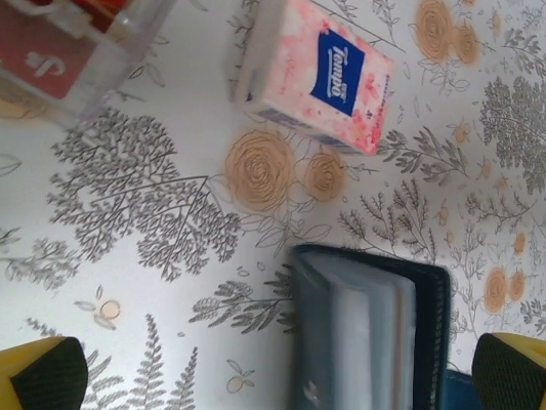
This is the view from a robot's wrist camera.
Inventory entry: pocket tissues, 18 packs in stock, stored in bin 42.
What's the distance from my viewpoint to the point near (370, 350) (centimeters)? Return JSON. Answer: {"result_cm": 15}
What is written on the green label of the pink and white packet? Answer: The label on the packet is blue rather than green, and it reads Tempo.
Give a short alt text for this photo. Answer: Gripper above a botanical-patterned tablecloth with several items
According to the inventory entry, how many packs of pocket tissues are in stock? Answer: There are 18 packs of pocket tissues in stock.
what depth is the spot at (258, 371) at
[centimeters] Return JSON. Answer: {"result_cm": 20}
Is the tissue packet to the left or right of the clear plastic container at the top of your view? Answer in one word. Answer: Right
